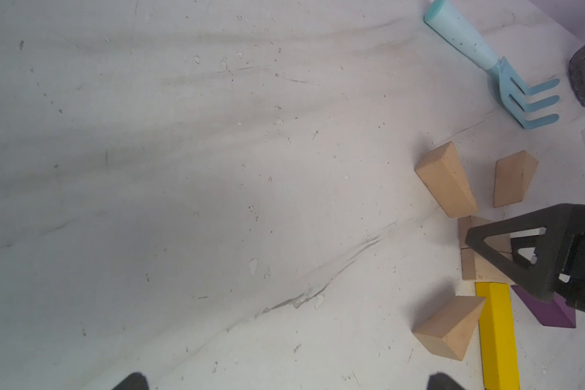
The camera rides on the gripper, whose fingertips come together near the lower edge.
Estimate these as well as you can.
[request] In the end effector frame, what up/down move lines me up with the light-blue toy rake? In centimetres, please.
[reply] 14 cm up.
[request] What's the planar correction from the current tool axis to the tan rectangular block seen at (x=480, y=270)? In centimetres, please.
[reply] 18 cm to the right / 7 cm down.
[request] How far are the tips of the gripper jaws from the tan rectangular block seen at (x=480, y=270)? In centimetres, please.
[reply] Approx. 25 cm.
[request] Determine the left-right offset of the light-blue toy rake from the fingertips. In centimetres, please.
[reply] 17 cm to the right.
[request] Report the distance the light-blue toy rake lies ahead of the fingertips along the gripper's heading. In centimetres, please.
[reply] Approx. 31 cm.
